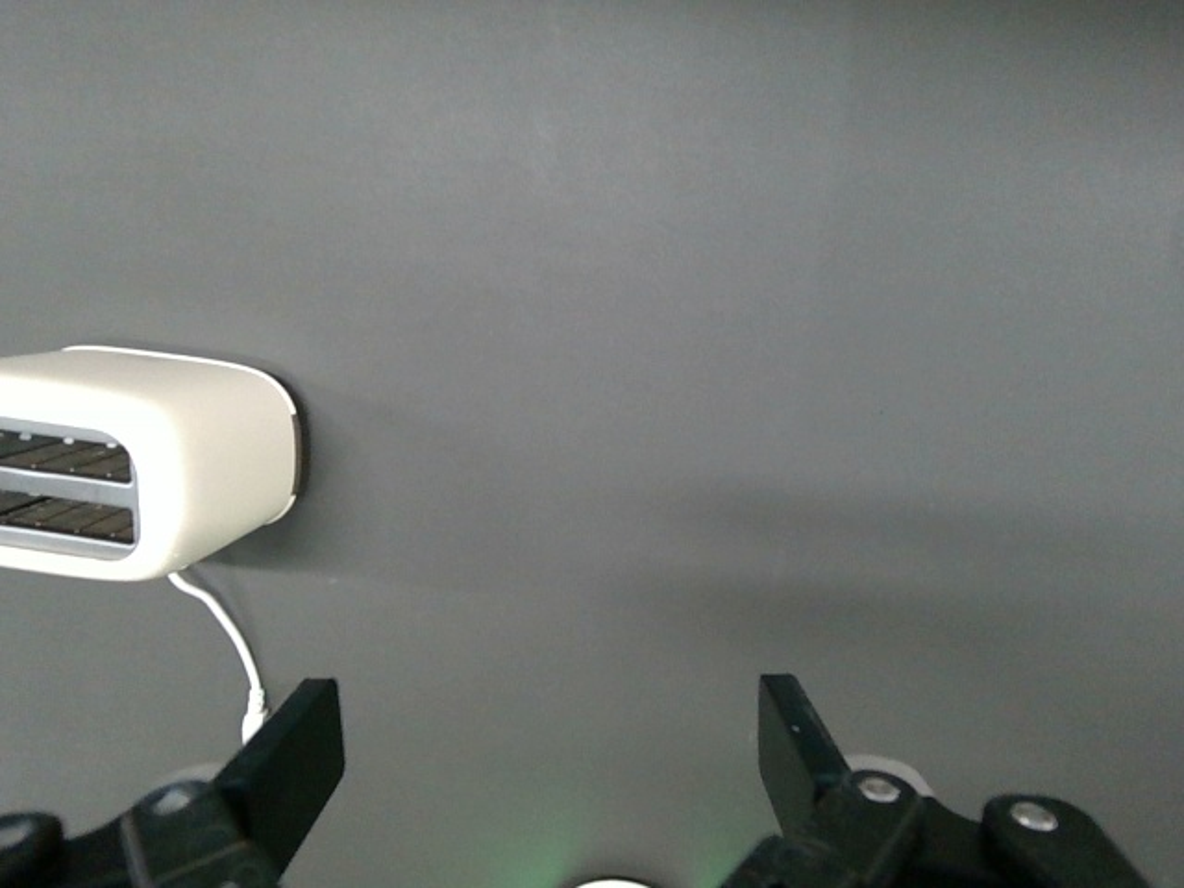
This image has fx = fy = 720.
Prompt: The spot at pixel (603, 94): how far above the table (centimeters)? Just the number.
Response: 0.0

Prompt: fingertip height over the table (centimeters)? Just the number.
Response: 41.3

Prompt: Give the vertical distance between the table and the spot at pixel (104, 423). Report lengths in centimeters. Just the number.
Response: 15.5

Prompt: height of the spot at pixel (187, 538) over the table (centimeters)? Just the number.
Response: 14.3

